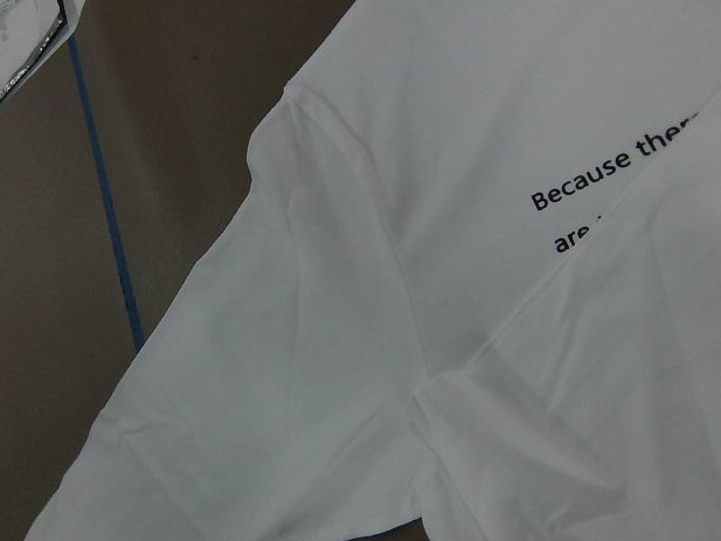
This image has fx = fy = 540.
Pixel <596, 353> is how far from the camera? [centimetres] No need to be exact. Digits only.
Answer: 24
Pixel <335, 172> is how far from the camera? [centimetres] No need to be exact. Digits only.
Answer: 32
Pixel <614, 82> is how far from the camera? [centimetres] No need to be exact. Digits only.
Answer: 25
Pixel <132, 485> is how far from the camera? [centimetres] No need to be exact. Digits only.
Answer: 38
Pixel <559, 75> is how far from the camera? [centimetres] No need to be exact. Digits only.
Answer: 26
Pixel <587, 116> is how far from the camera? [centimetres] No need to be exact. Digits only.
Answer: 25
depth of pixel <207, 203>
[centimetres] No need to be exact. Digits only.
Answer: 37
